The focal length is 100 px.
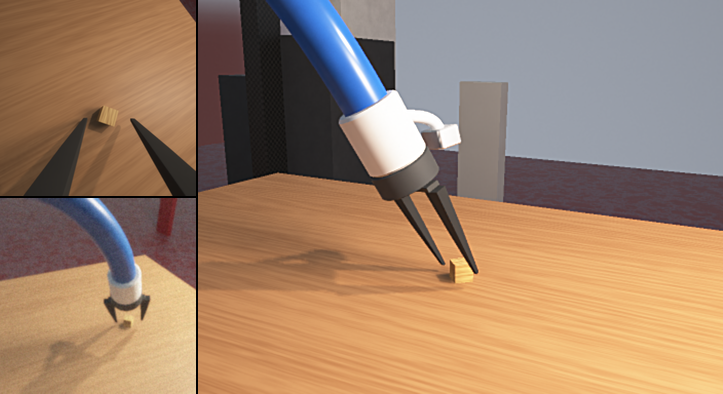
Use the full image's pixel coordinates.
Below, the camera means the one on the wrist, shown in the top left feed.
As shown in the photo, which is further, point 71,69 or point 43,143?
point 71,69

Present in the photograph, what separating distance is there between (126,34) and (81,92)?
152 mm

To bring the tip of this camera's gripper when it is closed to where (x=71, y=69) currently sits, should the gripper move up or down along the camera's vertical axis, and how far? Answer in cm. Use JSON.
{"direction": "up", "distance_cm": 8.0}

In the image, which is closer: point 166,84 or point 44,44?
point 44,44

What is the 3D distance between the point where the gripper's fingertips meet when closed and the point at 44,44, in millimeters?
165

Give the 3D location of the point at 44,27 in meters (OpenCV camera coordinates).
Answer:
(-0.095, -0.126, 0.175)

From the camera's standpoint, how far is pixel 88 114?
15.5cm

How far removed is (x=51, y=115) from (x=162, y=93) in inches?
7.75

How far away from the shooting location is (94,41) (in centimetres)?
18.4

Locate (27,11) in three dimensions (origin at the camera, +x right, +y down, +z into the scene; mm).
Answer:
(-127, -157, 177)

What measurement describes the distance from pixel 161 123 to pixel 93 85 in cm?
13.5

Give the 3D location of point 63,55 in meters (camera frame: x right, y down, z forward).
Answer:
(-0.059, -0.074, 0.169)

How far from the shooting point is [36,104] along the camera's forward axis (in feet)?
0.48

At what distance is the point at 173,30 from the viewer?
0.725 feet

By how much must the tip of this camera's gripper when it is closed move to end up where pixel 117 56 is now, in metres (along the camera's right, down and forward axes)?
(0.021, -0.110, 0.042)

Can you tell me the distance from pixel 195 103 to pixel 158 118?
0.09 metres

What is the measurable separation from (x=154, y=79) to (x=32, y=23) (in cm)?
24.5

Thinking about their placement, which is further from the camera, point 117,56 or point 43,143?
point 117,56

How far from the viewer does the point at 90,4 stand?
0.20m

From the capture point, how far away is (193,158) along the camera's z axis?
166 millimetres

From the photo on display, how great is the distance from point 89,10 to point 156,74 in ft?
0.61

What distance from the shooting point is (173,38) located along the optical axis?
8.49 inches

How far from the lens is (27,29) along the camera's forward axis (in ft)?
0.56

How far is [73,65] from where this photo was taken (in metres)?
0.17

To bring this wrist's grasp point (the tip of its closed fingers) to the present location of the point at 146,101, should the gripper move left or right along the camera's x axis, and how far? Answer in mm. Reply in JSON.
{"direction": "right", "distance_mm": 72}
